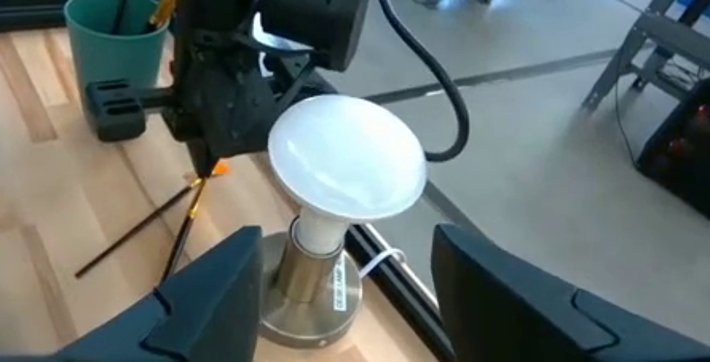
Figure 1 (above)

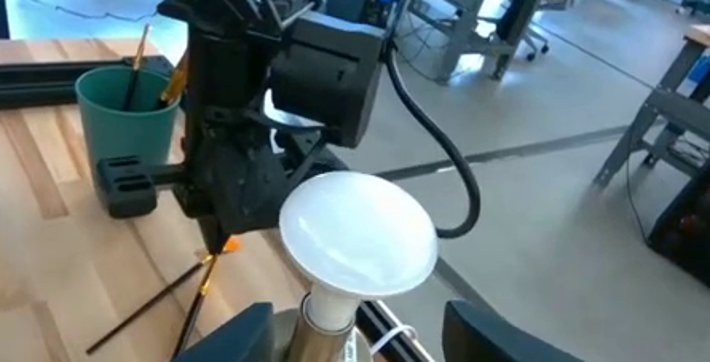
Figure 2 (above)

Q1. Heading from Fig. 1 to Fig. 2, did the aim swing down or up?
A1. Up

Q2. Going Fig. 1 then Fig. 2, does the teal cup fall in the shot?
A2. Yes

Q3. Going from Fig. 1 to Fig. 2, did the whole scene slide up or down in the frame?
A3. Down

